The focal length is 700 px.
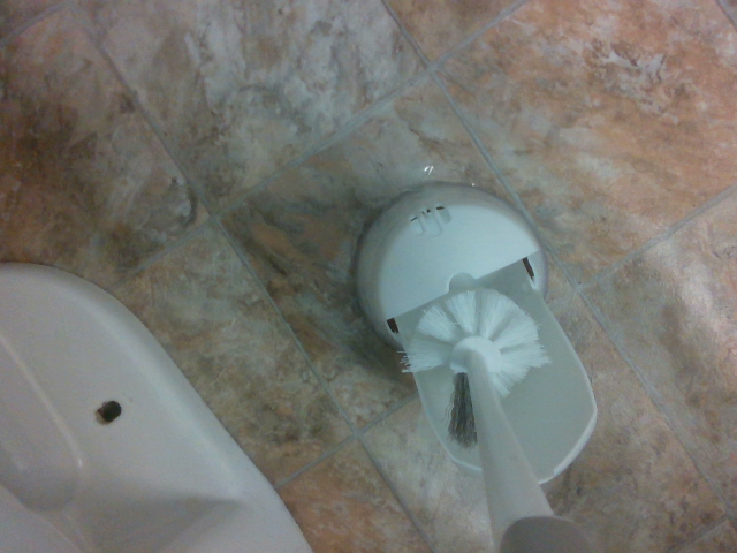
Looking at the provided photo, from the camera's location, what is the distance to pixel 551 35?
474 millimetres

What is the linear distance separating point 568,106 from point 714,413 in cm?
23.2

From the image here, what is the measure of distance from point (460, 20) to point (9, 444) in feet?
1.39

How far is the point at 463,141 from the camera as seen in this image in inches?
18.96

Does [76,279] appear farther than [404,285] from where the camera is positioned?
Yes

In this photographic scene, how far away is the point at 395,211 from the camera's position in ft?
1.50

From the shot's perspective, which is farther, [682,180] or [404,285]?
[682,180]

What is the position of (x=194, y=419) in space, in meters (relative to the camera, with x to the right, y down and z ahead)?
(-0.123, 0.106, 0.492)

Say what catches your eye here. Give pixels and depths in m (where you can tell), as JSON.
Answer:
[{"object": "small round holder", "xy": [454, 249], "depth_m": 0.330}, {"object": "white toilet brush", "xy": [480, 334]}]

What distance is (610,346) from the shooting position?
0.48 metres

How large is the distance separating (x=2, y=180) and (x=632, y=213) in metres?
0.44

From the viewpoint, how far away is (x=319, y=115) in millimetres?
487

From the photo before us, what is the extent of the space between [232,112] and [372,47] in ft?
0.35

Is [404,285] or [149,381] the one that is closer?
[404,285]

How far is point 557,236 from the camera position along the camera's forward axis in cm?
48.2

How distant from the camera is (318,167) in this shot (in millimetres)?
489

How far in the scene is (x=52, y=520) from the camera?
0.50m

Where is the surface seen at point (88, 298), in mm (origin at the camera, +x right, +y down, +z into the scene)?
(-198, 21, 495)
